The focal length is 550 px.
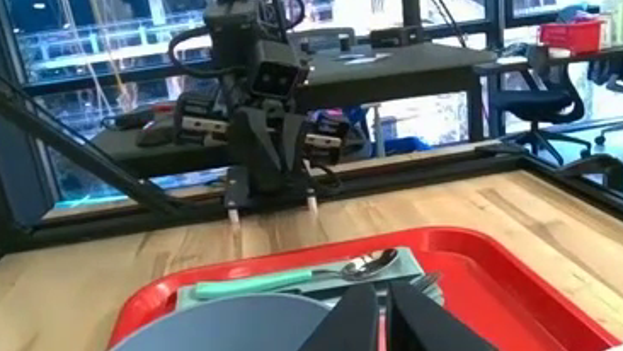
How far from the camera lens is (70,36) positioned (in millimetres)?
3263

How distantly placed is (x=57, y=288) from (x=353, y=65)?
0.662 meters

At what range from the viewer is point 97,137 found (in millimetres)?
1091

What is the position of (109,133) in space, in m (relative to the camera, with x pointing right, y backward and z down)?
(-0.398, -1.110, -0.081)

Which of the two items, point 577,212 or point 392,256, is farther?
point 577,212

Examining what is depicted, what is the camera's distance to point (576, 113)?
9.919 feet

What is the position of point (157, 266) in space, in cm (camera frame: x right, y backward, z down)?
(-17.3, -62.3, 10.3)

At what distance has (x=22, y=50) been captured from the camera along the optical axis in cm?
328.0

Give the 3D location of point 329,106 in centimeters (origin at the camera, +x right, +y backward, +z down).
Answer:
(3.2, -97.4, -11.9)

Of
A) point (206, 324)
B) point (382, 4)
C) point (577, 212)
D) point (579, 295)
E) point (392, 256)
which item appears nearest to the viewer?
point (206, 324)

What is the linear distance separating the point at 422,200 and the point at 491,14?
269.1 cm

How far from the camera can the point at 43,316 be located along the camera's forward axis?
21.36 inches

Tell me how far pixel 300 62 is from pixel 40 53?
3185mm

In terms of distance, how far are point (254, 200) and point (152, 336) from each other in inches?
16.61

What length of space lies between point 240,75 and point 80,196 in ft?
1.305

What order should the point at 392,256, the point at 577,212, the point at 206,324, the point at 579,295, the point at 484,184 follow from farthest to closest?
the point at 484,184, the point at 577,212, the point at 392,256, the point at 579,295, the point at 206,324

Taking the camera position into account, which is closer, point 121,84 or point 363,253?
point 363,253

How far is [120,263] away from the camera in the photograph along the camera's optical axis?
649 millimetres

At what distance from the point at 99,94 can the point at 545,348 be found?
130.82 inches

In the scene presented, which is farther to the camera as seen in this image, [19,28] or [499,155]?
[19,28]

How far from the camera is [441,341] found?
7.5 centimetres

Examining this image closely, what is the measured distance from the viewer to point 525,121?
3.159m

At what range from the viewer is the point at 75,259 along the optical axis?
0.680 meters
